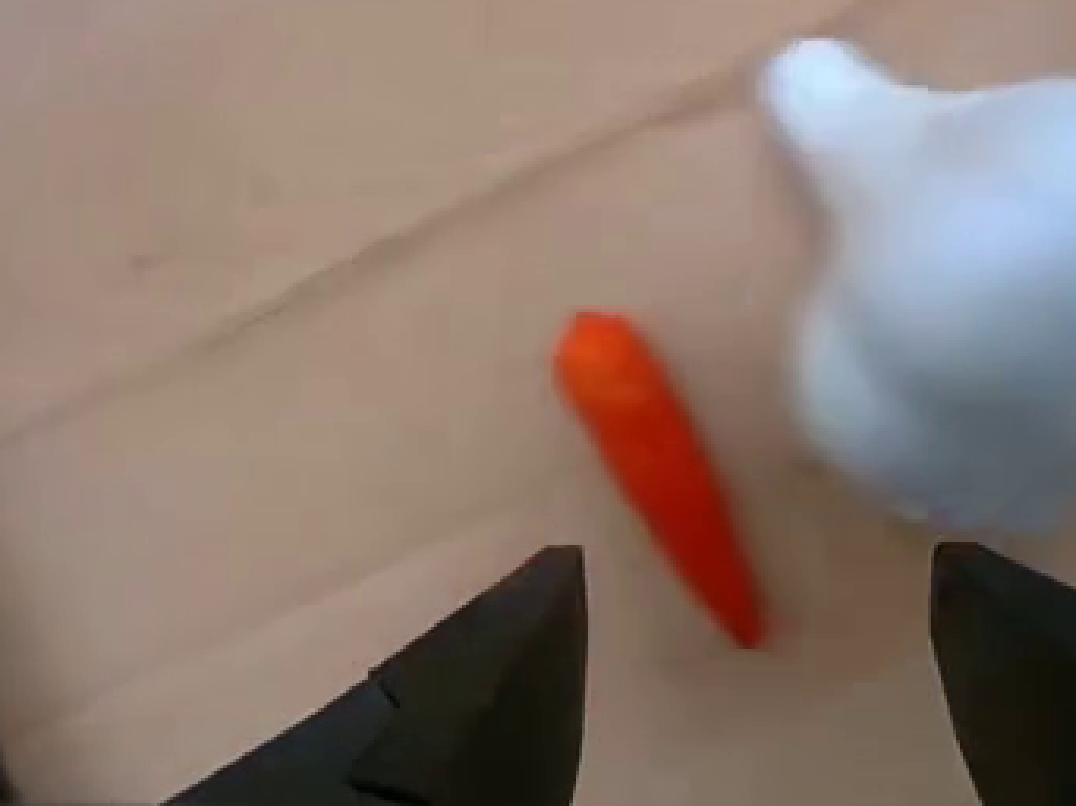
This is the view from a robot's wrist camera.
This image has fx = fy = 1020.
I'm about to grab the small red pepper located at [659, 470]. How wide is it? ~0.6 in
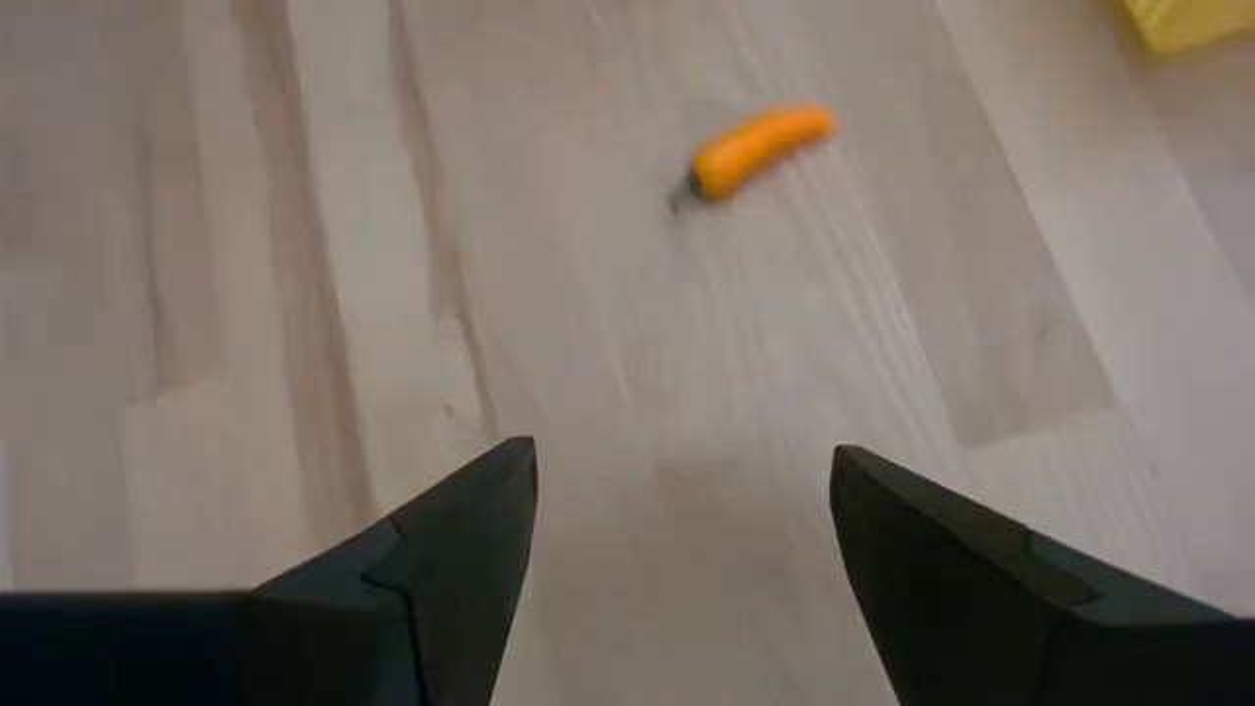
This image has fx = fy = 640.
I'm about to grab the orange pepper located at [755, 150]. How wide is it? ~0.7 in
